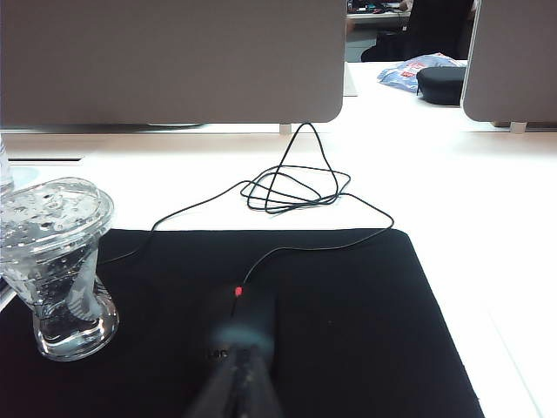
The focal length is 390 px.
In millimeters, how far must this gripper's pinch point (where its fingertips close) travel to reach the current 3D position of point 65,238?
182

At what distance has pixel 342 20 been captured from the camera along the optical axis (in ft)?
1.998

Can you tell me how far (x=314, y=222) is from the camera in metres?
0.446

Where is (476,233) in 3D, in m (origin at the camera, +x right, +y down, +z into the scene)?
(0.202, 0.027, 0.416)

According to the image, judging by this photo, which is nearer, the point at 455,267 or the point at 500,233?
the point at 455,267

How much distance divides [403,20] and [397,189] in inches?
133.10

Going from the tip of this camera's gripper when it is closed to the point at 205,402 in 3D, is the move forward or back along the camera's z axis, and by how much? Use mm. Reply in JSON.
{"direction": "back", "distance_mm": 17}

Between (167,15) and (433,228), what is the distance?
51.2cm

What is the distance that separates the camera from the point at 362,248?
1.287ft

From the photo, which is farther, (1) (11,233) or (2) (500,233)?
(2) (500,233)

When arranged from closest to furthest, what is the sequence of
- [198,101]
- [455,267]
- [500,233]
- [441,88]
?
[455,267]
[500,233]
[198,101]
[441,88]

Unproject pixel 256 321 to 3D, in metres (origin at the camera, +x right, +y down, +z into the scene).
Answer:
(-0.019, 0.078, 0.272)

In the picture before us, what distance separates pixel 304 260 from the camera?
1.238ft

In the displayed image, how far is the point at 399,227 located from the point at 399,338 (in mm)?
162

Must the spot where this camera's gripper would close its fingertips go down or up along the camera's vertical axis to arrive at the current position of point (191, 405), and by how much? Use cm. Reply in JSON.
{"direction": "down", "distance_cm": 8.6}

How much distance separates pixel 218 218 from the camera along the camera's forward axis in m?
0.461

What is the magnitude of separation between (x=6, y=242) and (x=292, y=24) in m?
0.522

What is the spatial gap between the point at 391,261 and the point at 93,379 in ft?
0.854

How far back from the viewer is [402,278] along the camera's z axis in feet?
1.154

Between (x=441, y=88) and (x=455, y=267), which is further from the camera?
(x=441, y=88)

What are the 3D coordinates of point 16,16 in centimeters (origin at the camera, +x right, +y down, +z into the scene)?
(-43.7, -31.2, 64.3)

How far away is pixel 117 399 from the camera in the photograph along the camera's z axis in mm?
256

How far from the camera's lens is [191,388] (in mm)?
260

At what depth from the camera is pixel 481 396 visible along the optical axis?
0.827ft

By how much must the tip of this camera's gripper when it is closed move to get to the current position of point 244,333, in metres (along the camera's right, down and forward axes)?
(-0.016, 0.045, 0.164)

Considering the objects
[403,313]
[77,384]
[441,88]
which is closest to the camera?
[77,384]

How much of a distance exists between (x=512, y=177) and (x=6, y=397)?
1.915ft
